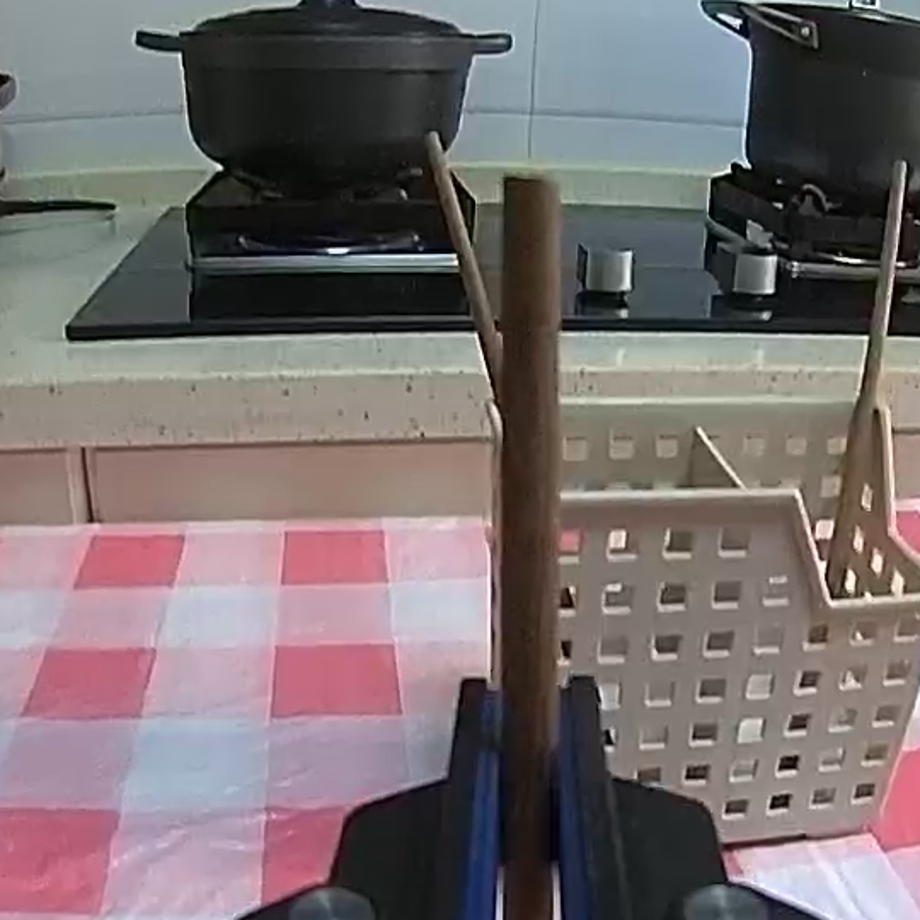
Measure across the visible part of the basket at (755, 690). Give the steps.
Physical span ≈ 15.9 cm
Edges: (751, 404), (751, 842)
Span in pixels = 842 - 404 = 438 px
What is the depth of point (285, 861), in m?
0.345
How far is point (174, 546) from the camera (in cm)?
56.0
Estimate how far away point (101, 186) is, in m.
1.026
